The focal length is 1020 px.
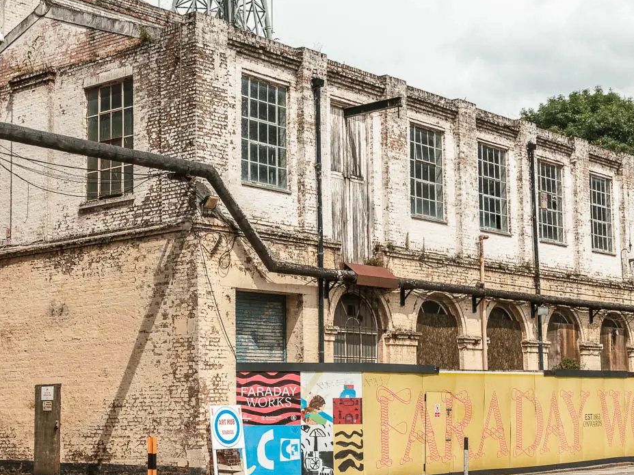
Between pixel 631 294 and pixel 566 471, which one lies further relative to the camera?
pixel 631 294

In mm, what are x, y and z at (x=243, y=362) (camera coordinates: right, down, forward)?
(-1471, 2516, 20484)

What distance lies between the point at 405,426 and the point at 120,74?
957 centimetres

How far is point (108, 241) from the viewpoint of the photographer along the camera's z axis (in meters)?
21.2

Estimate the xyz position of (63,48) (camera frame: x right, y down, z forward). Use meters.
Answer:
(-5.79, -4.31, 23.26)

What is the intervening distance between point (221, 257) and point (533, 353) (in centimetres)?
1187

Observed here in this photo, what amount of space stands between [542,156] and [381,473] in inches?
519

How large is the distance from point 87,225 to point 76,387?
3438 millimetres

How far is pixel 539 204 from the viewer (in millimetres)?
29850

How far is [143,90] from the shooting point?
21.3 metres

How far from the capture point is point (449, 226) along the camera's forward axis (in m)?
26.7

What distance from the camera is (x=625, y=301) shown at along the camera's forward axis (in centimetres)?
3292

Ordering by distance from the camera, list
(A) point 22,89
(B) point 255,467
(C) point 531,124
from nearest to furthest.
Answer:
(B) point 255,467
(A) point 22,89
(C) point 531,124

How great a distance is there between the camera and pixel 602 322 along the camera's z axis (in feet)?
104

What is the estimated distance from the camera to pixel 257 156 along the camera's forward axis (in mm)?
21810

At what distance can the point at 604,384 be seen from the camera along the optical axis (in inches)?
1053

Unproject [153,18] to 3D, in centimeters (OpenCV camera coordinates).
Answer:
(-504, -674, 3142)

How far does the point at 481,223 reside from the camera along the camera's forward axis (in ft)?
91.2

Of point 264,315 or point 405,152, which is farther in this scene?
point 405,152

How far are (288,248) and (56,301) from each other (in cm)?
516

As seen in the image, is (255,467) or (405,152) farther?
(405,152)

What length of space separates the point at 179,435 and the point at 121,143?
6402mm

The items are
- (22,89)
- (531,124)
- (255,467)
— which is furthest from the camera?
(531,124)
